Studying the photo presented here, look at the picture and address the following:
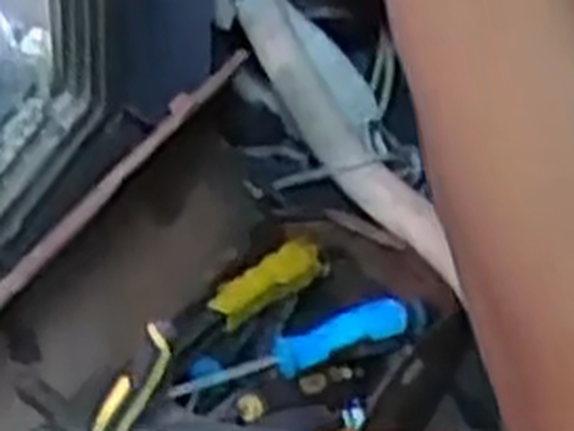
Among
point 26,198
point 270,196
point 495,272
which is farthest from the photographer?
point 270,196

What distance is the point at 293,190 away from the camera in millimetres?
944

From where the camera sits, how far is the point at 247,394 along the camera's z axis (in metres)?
0.874

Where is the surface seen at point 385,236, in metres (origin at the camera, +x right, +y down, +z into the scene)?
(0.068, 0.015, 0.921)

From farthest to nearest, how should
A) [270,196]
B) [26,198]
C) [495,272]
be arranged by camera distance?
1. [270,196]
2. [26,198]
3. [495,272]

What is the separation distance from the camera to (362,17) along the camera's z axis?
105.1cm

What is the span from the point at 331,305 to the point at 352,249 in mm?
42

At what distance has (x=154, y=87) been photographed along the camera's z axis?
0.914 m

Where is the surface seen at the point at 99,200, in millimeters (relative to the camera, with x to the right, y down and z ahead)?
(-113, -9, 796)

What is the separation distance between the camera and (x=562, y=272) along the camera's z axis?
420 millimetres

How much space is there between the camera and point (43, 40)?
2.870ft

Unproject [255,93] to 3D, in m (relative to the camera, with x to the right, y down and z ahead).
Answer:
(-0.024, -0.094, 1.022)

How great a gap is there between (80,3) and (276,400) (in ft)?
0.938

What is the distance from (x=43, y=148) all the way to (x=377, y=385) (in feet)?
0.921

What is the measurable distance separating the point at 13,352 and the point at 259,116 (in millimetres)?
312

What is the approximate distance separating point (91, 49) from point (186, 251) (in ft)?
0.504

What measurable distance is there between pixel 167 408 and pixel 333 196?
20.3 cm

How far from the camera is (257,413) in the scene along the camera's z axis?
0.855 metres

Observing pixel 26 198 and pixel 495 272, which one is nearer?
pixel 495 272

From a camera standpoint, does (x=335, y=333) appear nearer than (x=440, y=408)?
Yes

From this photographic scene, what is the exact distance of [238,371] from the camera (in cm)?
87.9

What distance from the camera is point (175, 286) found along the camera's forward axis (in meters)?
0.904

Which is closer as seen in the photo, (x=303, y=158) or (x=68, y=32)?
(x=68, y=32)
